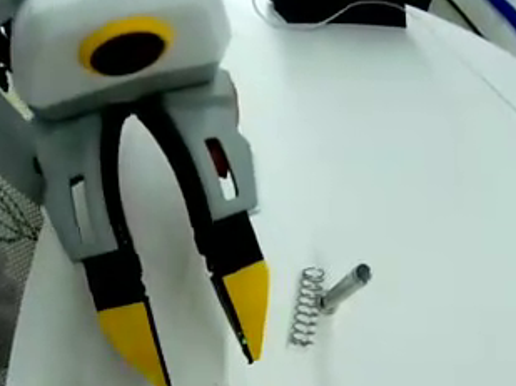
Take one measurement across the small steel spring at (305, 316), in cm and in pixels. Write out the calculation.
True size ≈ 5.1 cm
Opposite edges: (302, 344), (313, 268)
Size in the image = sqrt((313 - 302)^2 + (344 - 268)^2) = 77 px
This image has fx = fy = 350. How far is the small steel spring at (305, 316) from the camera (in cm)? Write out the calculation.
Distance from the camera = focal length * true size / size in the image = 350 * 5.1 / 77 = 23.2 cm
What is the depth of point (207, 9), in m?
0.08
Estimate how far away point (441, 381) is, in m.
0.21
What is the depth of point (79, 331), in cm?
20.8
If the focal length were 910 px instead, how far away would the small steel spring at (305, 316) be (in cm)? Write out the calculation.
Distance from the camera = focal length * true size / size in the image = 910 * 5.1 / 77 = 60.3 cm
